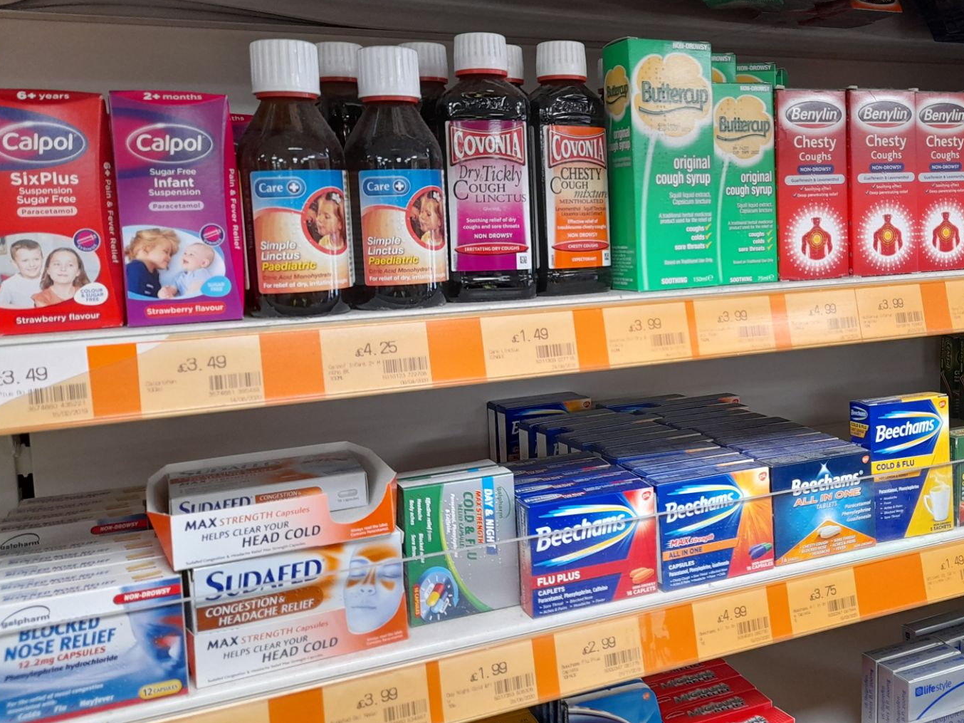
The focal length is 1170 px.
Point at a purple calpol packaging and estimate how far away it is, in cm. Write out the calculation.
Location: (177, 206)
Opposite edges: (166, 92), (191, 322)
Size in pixels = sqrt((191 - 166)^2 + (322 - 92)^2) = 231 px
Physical size ≈ 11.8 cm
Distance = focal length * physical size / size in pixels = 1170 * 11.8 / 231 = 59.8 cm
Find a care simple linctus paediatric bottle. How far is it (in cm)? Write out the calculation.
Location: (294, 189)
Opposite edges: (283, 38), (302, 315)
Size in pixels = sqrt((302 - 283)^2 + (315 - 38)^2) = 278 px
Physical size ≈ 14.9 cm
Distance = focal length * physical size / size in pixels = 1170 * 14.9 / 278 = 62.7 cm
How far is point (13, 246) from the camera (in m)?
0.57
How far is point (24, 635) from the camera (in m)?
0.56
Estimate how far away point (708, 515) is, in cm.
72.8
